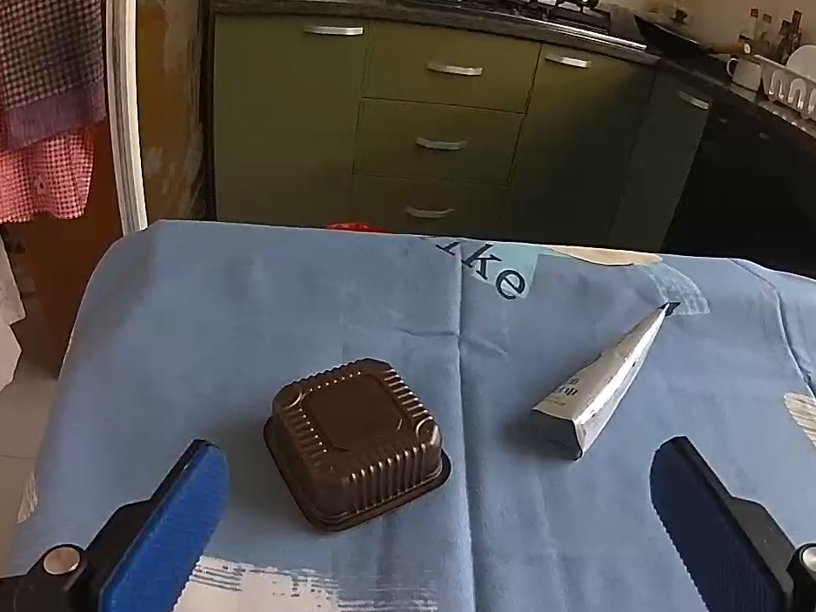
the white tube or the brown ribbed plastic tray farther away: white tube
